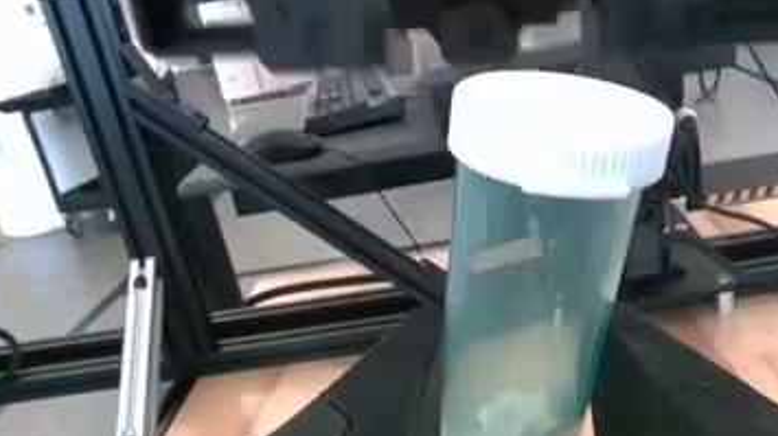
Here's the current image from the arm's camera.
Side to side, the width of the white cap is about 26 millimetres.
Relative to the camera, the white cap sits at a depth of 80 millimetres.
